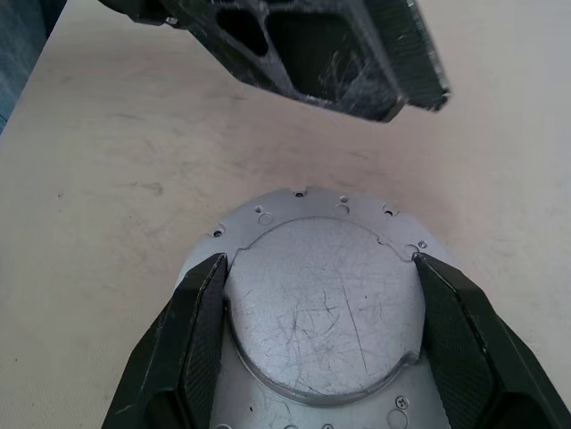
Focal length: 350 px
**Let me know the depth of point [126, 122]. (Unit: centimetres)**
17.1 centimeters

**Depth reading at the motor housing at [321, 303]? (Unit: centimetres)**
9.2 centimeters

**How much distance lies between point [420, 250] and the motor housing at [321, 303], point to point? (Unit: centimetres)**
3.5 centimeters

